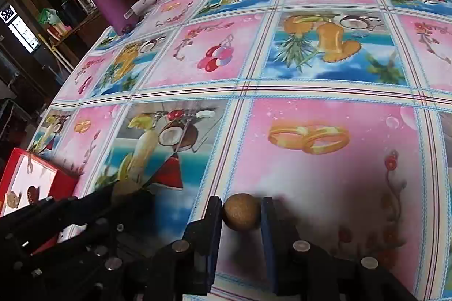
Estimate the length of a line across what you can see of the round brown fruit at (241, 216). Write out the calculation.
True size ~ 2.0 cm
Edges: (241, 193), (241, 231)
Apparent size = 231 - 193 = 38 px
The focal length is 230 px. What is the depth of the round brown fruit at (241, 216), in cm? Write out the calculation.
Depth = focal length * true size / apparent size = 230 * 2.0 / 38 = 12.1 cm
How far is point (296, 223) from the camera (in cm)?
11.8
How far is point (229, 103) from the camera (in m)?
0.179
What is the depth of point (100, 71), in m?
0.339
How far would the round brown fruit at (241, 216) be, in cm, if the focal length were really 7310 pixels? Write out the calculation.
Depth = focal length * true size / apparent size = 7310 * 2.0 / 38 = 384.7 cm
